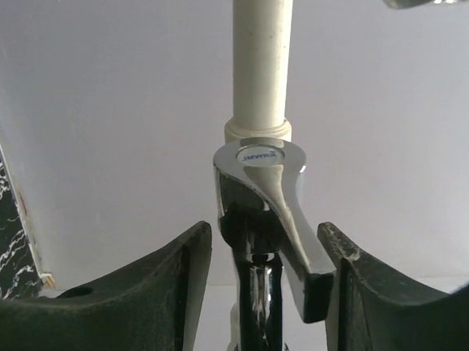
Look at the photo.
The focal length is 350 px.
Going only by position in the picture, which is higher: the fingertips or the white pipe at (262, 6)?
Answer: the white pipe at (262, 6)
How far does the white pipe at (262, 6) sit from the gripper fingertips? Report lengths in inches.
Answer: 3.4 in
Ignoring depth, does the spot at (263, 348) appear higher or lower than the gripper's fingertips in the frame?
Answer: lower
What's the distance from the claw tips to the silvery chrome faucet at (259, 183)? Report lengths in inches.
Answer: 2.2 in
